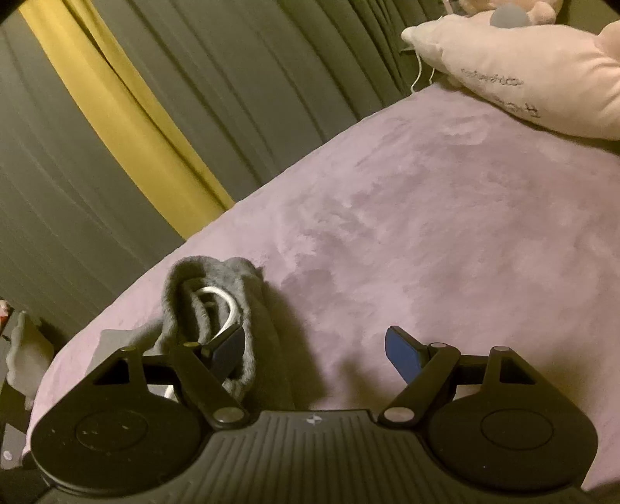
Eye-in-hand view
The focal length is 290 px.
From the lens, the spot at pixel [482, 325] is about 18 cm away.
The camera sees the spot at pixel [131, 166] at a depth of 102 cm.
Comparing how far the yellow strip at pixel [128, 120] and the blanket at pixel [426, 217] are from the camera, the farther is the yellow strip.
The distance between the lens and the spot at pixel [469, 212] is 26 cm.
